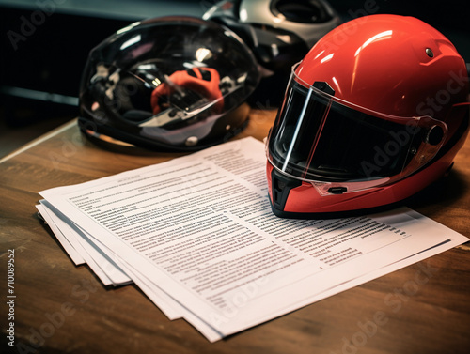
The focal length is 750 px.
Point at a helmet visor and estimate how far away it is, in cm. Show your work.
Position in the image: (348, 140)
Edge pixels: (271, 130), (436, 151)
Size in the image = sqrt((436 - 271)**2 + (151 - 130)**2) = 166 px
Physical size ~ 22.9 cm
Depth = focal length * physical size / size in the image = 750 * 22.9 / 166 = 103.5 cm
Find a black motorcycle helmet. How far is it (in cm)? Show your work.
Position in the image: (167, 84)
Edge pixels: (81, 96), (259, 75)
Size in the image = sqrt((259 - 81)**2 + (96 - 75)**2) = 179 px
Physical size ~ 29.7 cm
Depth = focal length * physical size / size in the image = 750 * 29.7 / 179 = 124.4 cm
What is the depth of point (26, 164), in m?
1.177
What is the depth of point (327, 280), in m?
0.932
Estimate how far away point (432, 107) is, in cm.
101.9
